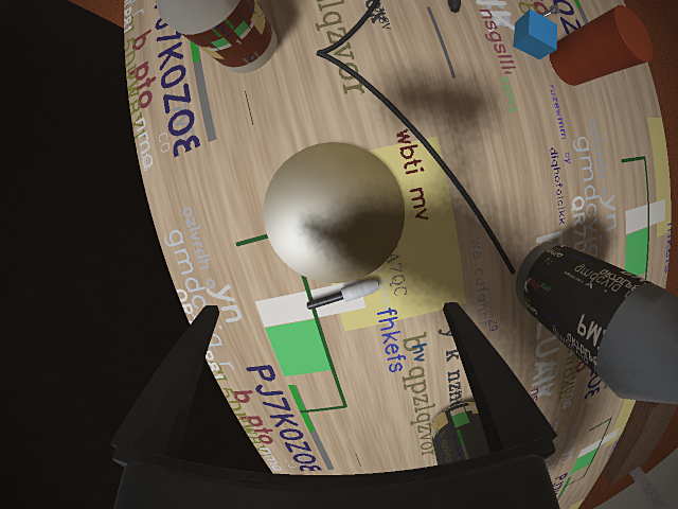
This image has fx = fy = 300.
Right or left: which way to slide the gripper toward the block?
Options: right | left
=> right
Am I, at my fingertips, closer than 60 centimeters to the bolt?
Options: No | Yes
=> Yes
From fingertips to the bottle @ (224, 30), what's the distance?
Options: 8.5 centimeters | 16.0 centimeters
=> 16.0 centimeters
